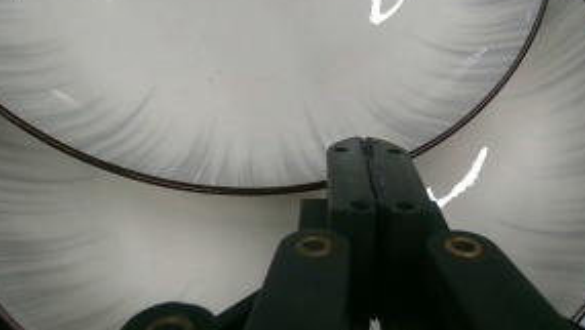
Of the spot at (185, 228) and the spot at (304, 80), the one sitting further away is the spot at (304, 80).
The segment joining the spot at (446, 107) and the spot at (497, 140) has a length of 2 cm.
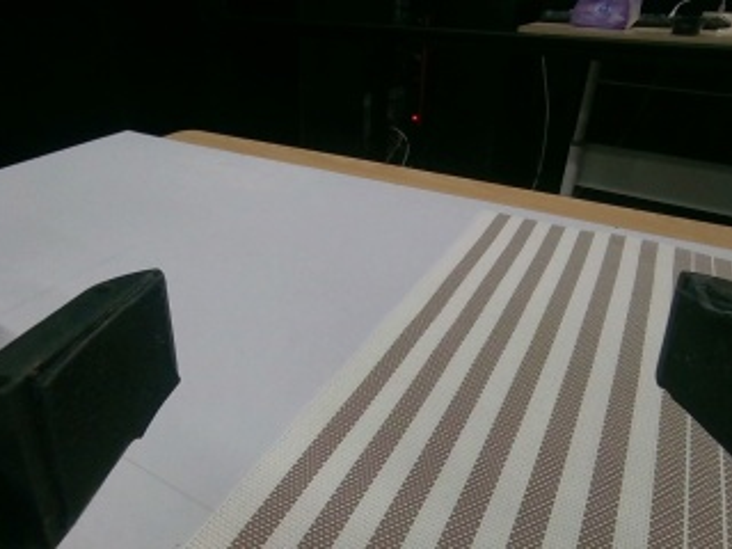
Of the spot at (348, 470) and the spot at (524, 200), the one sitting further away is the spot at (524, 200).
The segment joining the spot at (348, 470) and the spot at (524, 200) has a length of 36 cm.
